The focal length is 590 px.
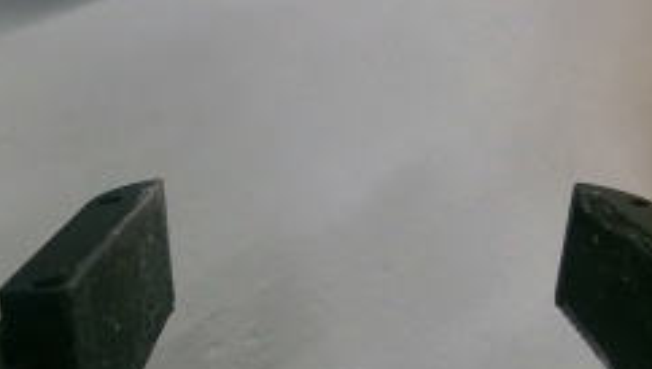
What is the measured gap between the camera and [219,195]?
0.500 ft

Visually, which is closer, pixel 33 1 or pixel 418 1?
pixel 33 1

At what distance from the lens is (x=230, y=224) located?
149 millimetres

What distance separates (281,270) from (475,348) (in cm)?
5.2

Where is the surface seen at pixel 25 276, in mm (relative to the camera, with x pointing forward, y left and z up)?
(72, 37, -11)

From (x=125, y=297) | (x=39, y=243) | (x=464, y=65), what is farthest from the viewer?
(x=464, y=65)

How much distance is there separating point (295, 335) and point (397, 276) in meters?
0.030

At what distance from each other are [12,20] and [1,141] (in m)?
0.040

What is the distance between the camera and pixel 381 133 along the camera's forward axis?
0.550ft

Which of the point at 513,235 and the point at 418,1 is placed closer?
the point at 513,235

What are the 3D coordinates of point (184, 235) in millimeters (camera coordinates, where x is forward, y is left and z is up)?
(146, 35, -13)

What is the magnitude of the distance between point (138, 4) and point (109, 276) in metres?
0.120

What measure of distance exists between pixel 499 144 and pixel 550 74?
1.34 inches

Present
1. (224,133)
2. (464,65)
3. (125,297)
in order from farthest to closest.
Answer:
(464,65) > (224,133) > (125,297)

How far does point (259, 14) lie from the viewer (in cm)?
18.2

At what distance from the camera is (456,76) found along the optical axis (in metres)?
0.181

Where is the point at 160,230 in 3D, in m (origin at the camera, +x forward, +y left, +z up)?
(0.101, 0.029, -0.008)

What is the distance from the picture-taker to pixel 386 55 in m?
0.181

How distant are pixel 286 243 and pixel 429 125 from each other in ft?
0.184

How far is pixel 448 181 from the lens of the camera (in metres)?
0.163

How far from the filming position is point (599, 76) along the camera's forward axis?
0.622ft

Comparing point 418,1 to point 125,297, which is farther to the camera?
point 418,1

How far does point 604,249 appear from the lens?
9.3 centimetres
